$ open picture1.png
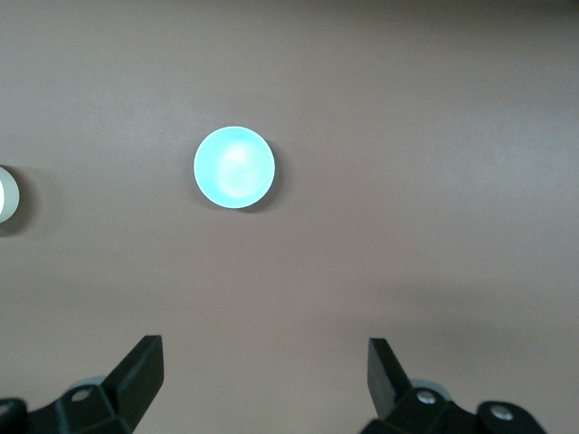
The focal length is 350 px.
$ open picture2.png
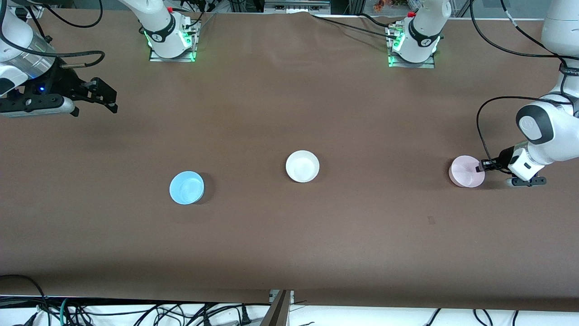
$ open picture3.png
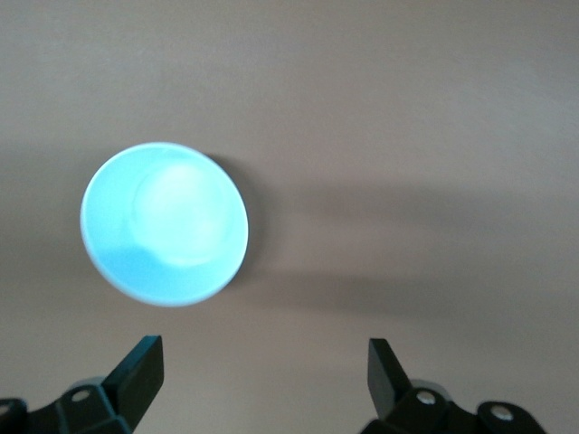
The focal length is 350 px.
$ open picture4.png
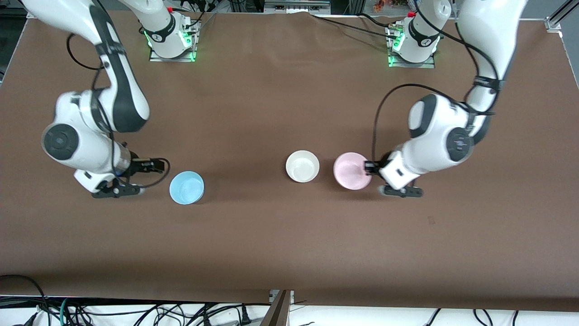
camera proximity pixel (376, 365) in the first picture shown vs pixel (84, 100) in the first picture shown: pixel (376, 365) in the first picture shown
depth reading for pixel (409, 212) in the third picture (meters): 0.294
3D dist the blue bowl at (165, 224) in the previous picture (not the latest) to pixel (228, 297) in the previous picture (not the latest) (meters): 0.084
